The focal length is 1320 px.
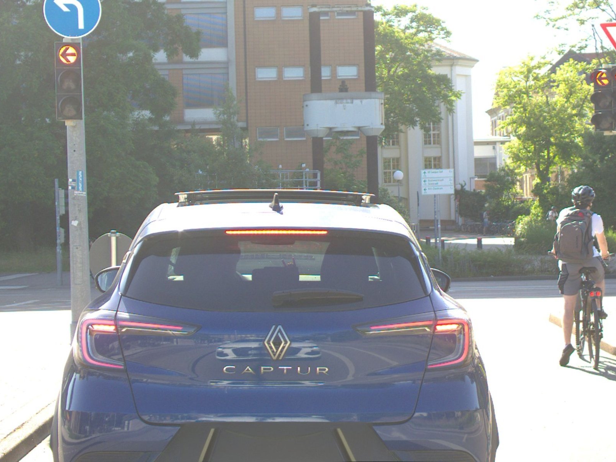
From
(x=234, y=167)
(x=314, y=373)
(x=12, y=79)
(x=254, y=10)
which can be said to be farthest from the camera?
(x=254, y=10)

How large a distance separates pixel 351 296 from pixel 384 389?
37 centimetres

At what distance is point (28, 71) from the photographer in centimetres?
5090

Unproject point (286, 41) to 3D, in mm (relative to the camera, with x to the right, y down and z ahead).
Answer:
(-1319, -11313, 79437)

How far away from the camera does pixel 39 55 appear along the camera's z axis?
55.7 meters

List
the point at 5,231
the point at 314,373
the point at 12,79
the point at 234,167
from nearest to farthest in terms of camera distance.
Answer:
1. the point at 314,373
2. the point at 234,167
3. the point at 12,79
4. the point at 5,231

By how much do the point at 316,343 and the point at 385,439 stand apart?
434 millimetres

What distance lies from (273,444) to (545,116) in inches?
2858

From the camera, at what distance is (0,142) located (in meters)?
51.2

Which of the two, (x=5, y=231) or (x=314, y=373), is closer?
(x=314, y=373)

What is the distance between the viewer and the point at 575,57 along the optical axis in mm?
70418

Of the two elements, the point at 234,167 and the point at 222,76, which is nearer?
the point at 234,167

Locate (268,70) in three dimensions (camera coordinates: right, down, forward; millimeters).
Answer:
(-2361, -9635, 79523)

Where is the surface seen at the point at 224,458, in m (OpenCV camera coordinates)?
(-0.31, 0.84, 4.88)

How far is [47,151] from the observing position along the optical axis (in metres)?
51.0

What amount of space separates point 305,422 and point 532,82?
249ft

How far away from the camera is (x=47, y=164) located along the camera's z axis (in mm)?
51081

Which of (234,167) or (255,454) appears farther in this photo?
(234,167)

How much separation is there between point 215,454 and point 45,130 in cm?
4815

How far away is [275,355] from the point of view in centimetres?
478

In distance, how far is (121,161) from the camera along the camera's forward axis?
5390cm

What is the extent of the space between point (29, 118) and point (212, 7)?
82.1ft

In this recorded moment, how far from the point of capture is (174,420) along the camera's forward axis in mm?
4840
